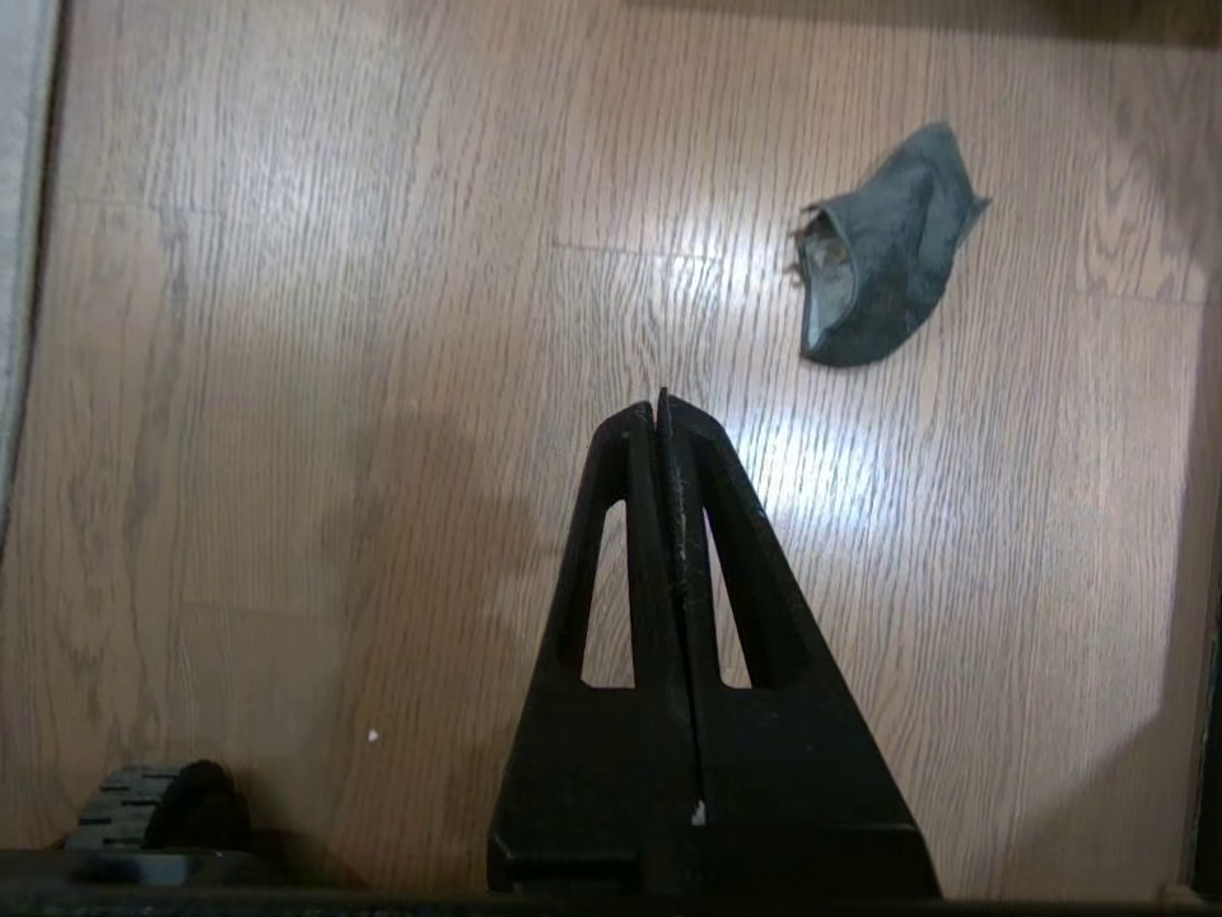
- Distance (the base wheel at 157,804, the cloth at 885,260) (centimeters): 59.0
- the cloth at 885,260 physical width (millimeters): 149
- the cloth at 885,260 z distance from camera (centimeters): 54.4
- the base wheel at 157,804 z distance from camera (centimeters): 51.7
